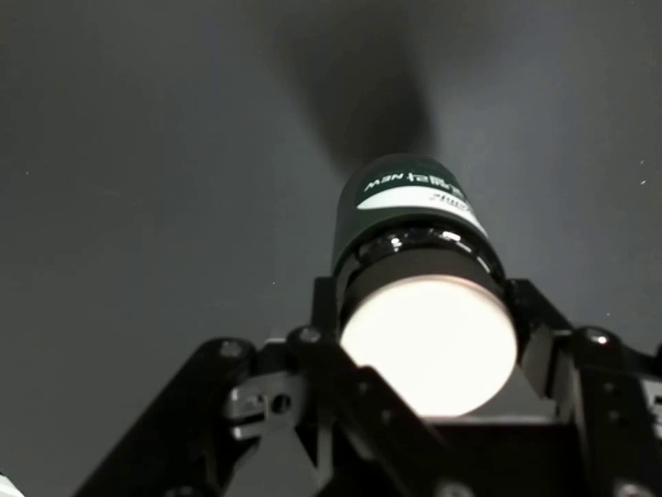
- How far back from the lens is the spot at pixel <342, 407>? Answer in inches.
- 3.6 inches
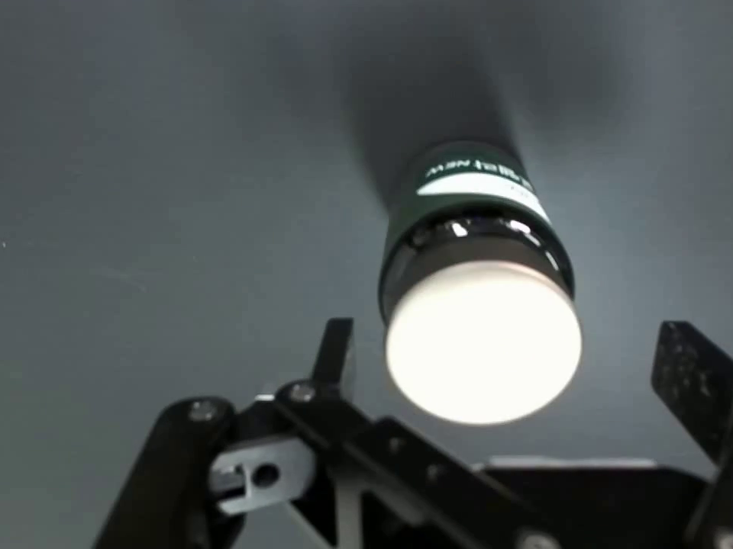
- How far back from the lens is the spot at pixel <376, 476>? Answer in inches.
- 3.4 inches
